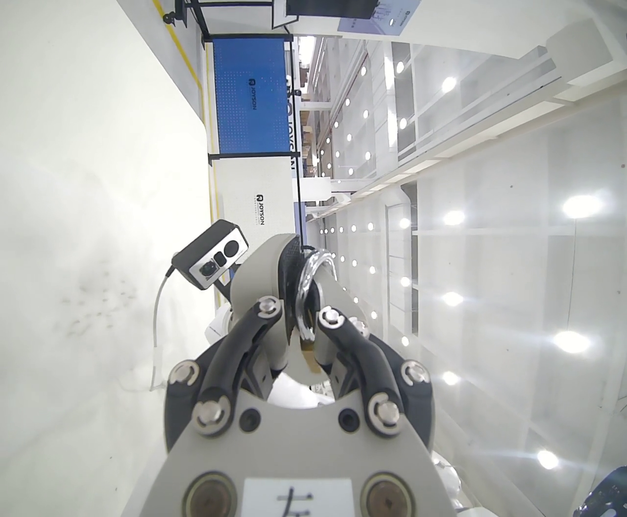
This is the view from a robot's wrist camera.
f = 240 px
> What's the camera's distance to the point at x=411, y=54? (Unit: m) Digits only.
5.87
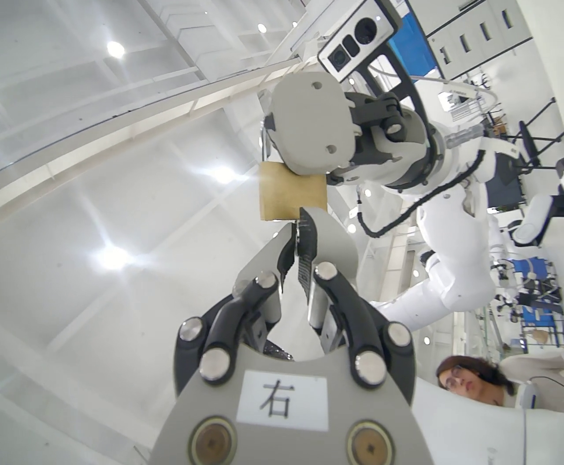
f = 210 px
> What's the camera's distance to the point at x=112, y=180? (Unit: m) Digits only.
2.75
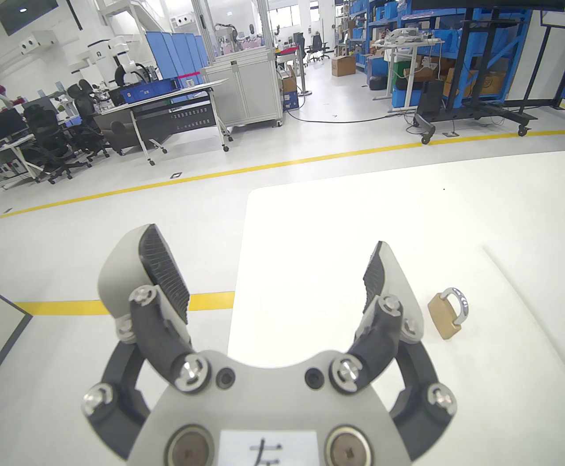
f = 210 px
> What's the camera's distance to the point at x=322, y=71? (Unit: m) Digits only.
5.37
